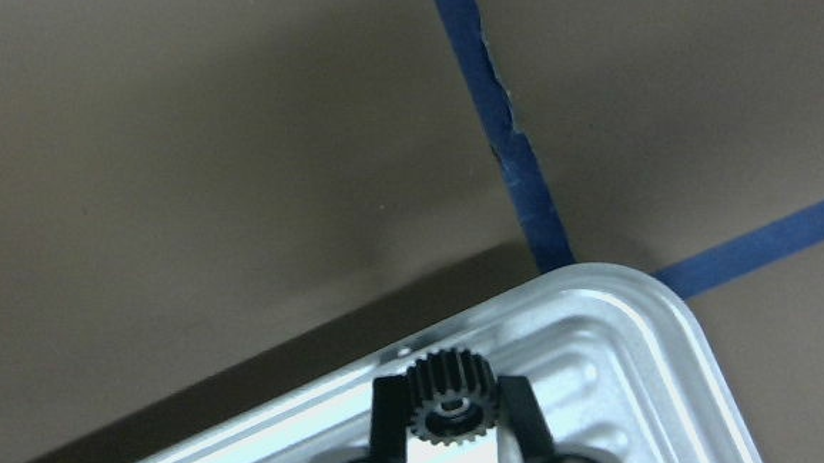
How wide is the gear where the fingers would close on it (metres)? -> ~0.019 meters.
